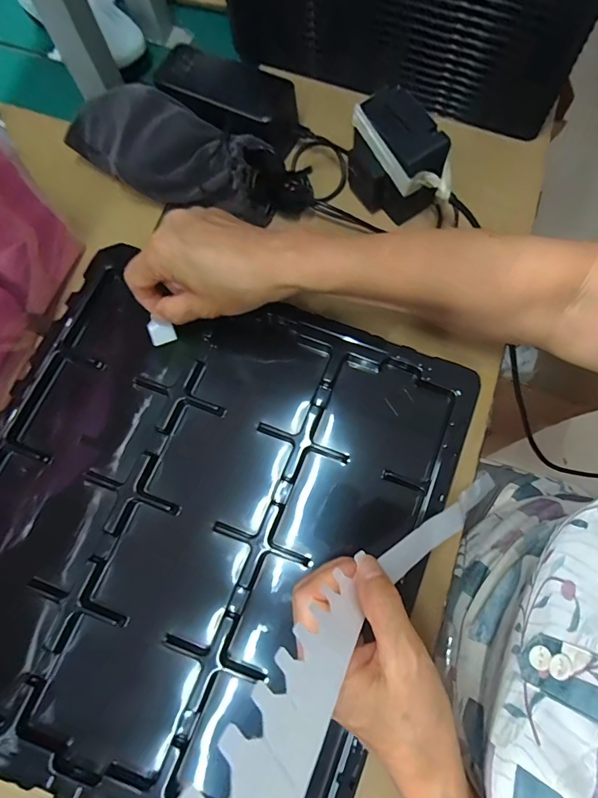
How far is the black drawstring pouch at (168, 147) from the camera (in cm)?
37.7
